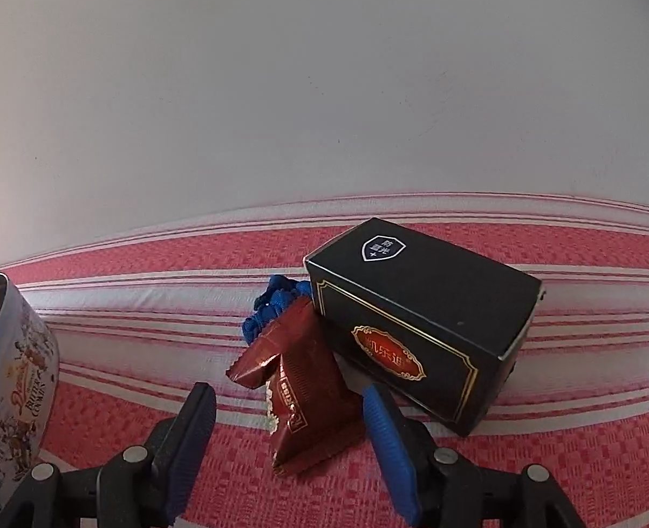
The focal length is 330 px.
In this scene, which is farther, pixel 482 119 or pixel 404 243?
pixel 482 119

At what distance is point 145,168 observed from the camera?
10.88 inches

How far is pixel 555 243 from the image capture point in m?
0.195

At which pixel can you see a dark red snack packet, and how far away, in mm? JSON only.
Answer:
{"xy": [312, 401], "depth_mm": 113}

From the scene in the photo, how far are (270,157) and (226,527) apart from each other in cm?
26.0

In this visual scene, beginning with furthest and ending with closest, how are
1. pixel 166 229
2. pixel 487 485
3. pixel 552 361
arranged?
pixel 166 229 > pixel 552 361 > pixel 487 485

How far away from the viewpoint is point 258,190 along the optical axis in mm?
291

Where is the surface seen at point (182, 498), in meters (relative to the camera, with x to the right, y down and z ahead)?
(-0.035, 0.059, 0.064)

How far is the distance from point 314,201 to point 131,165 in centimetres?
18.1

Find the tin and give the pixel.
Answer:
(9, 364)

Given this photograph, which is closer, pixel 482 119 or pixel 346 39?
pixel 346 39

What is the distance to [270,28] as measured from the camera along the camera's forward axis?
0.658ft

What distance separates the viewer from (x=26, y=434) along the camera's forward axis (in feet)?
0.385

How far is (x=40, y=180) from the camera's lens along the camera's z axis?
0.907 ft

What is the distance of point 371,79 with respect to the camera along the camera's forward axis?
223mm

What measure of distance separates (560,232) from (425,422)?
185mm

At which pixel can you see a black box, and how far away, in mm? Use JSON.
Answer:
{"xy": [419, 320], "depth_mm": 90}

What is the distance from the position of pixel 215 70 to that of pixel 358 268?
0.213 metres

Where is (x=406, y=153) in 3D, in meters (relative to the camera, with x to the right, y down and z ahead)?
(0.069, -0.091, 0.259)

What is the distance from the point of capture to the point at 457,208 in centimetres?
24.3
